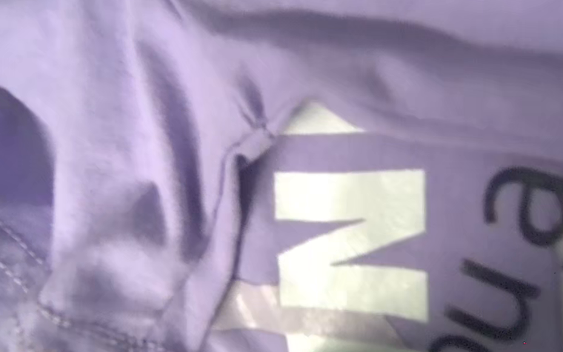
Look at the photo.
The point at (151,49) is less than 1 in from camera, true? No
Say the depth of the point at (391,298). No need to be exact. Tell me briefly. Roughly 3 in.
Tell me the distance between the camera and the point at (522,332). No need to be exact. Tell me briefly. Roughly 3 in from the viewpoint.
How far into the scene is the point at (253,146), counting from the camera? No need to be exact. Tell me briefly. Depth: 3 in.
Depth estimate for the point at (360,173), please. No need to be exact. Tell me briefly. That's 3 in.
